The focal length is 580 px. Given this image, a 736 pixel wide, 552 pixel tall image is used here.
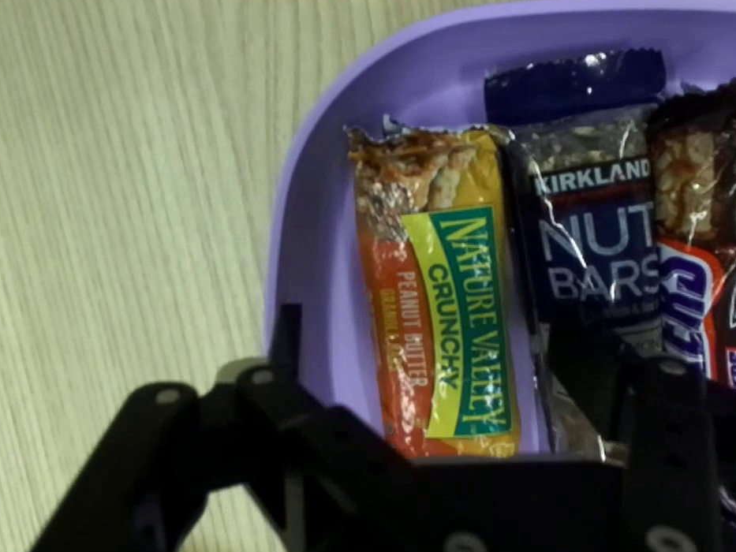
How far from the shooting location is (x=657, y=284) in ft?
0.519

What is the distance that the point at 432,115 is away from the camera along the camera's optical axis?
18.5 cm

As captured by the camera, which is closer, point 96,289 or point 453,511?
point 453,511

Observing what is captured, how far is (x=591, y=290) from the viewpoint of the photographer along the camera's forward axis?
0.515 ft

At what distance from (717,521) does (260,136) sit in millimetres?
164

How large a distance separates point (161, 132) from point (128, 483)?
0.472 ft

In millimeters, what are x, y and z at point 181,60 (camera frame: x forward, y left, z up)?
(194, 64, 74)

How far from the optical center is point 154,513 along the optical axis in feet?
0.283

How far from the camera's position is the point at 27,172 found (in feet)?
0.680

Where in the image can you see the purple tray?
[317,242]

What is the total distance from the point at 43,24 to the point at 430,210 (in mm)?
156

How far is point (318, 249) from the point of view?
192mm

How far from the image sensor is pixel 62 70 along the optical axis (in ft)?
0.654

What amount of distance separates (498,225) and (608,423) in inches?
2.13

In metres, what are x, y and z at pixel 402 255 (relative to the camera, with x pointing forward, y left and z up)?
(0.157, -0.009, 0.006)

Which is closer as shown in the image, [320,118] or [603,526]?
[603,526]

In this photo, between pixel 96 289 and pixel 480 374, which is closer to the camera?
pixel 480 374

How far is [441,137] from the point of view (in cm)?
15.4
